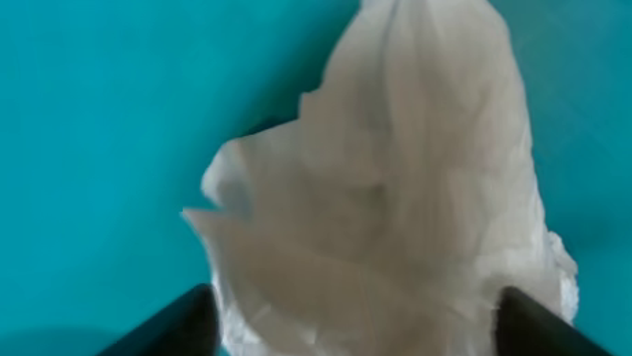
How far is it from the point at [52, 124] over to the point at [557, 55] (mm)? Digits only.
141
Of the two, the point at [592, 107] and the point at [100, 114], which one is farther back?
point at [100, 114]
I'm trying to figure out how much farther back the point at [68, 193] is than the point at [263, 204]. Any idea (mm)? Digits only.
33
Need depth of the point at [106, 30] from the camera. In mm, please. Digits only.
127
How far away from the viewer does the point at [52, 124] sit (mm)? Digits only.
137
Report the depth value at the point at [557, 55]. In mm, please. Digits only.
103
